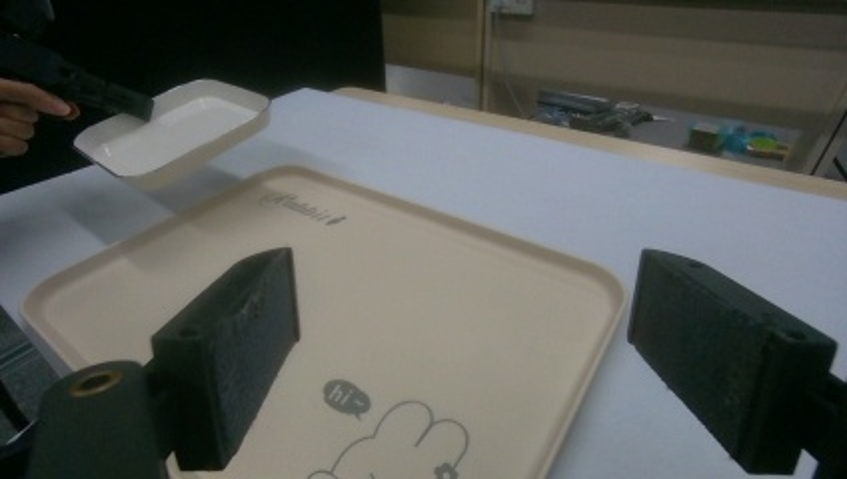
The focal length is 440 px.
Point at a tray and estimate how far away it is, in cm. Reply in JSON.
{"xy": [210, 114], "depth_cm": 45.8}
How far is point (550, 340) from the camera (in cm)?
29.2
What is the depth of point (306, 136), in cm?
57.2
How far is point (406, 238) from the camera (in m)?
0.39
